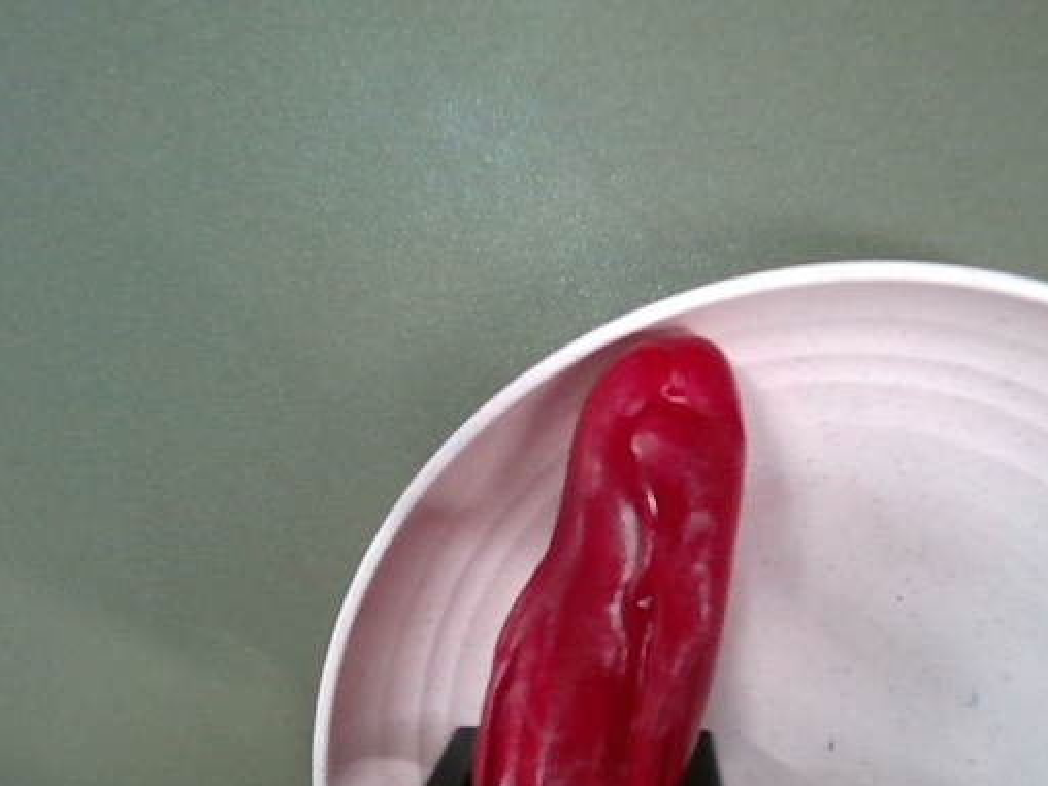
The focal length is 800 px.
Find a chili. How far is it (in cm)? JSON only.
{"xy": [613, 630], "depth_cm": 12.5}
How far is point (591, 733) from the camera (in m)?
0.124
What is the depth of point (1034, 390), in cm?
13.8
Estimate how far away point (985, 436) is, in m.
0.144
